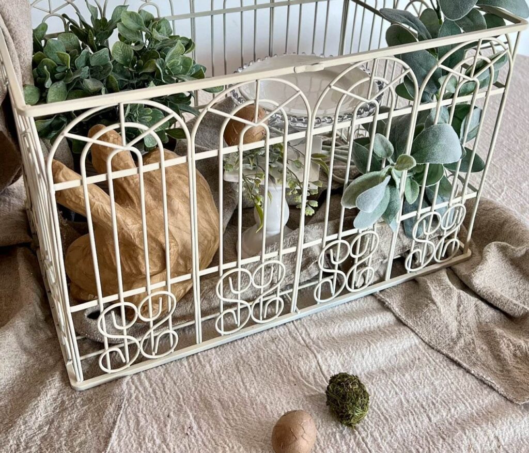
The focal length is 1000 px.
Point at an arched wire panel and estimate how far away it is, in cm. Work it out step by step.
Position in the image: (267, 264)
Opposite edges: (242, 328), (261, 80)
Span in the image = √((261 − 242)² + (328 − 80)²) = 249 px
True span ≈ 33.8 cm
Depth = focal length × true span / span in the image = 1000 × 33.8 / 249 = 135.7 cm
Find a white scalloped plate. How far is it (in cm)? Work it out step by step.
Position in the image: (306, 86)
Opposite edges: (240, 87), (368, 91)
Span in the image = √((368 − 240)² + (91 − 87)²) = 128 px
True span ≈ 18.9 cm
Depth = focal length × true span / span in the image = 1000 × 18.9 / 128 = 147.7 cm
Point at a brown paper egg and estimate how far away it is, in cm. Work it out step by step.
Position in the image: (239, 126)
Opposite edges: (226, 142), (265, 110)
Span in the image = √((265 − 226)² + (142 − 110)²) = 50 px
True span ≈ 6.8 cm
Depth = focal length × true span / span in the image = 1000 × 6.8 / 50 = 136.0 cm
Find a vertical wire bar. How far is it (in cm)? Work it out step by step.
Position in the image: (492, 142)
Opposite edges: (465, 251), (519, 34)
Span in the image = √((519 − 465)² + (251 − 34)²) = 224 px
True span ≈ 32.3 cm
Depth = focal length × true span / span in the image = 1000 × 32.3 / 224 = 144.2 cm
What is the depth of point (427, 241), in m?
1.485
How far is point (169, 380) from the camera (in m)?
1.337
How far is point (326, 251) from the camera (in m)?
1.441
